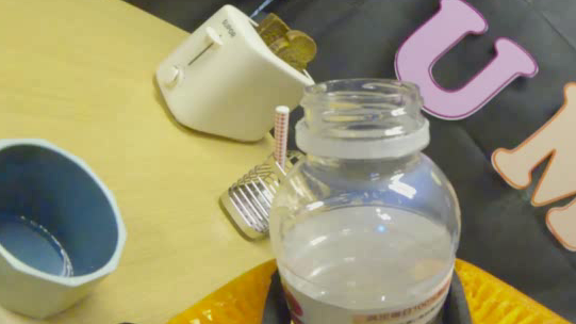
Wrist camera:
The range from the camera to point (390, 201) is 97 millimetres.
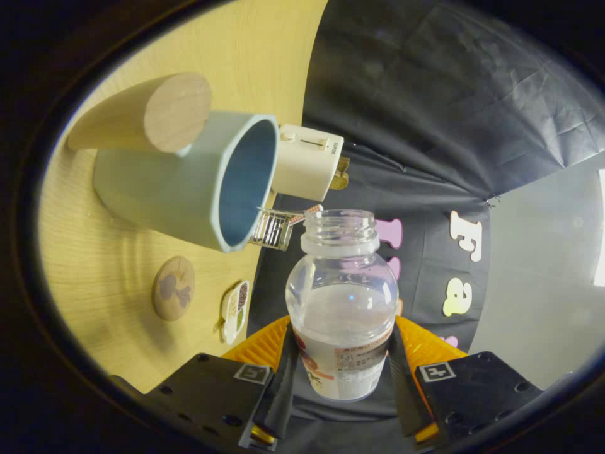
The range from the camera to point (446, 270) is 852 millimetres.
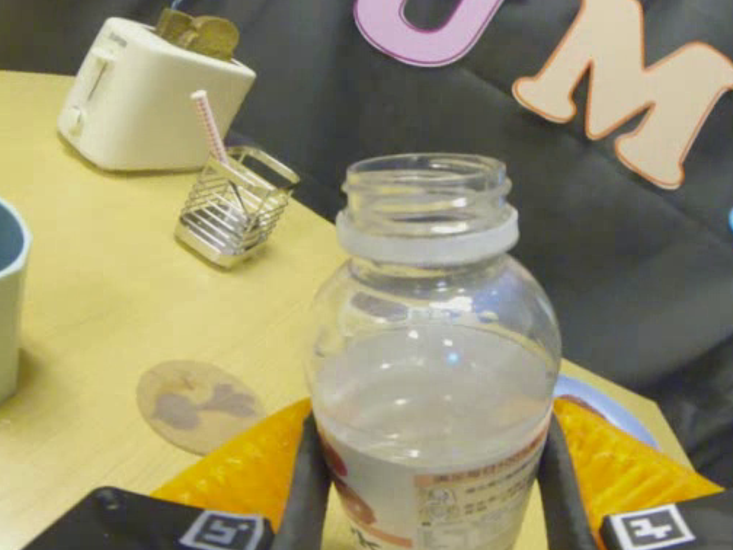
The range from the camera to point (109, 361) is 277 millimetres.
